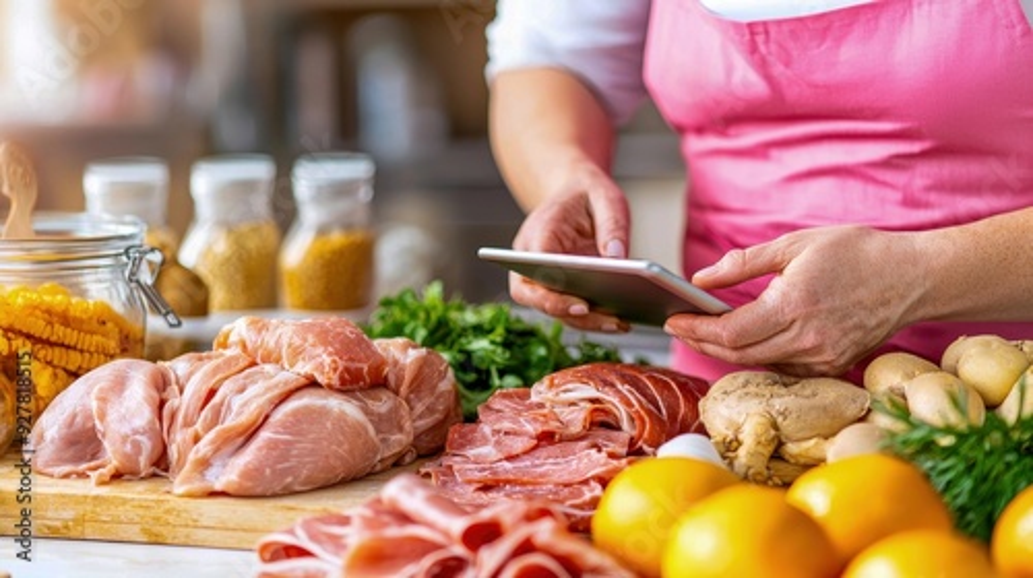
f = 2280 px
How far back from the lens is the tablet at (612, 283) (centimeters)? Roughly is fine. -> I'd estimate 160 centimeters.
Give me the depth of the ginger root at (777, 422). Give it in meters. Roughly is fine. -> It's about 1.52 meters away.
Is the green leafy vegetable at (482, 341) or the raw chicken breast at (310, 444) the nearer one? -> The closer one is the raw chicken breast.
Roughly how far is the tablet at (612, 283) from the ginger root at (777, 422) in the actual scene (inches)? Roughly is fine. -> 6 inches
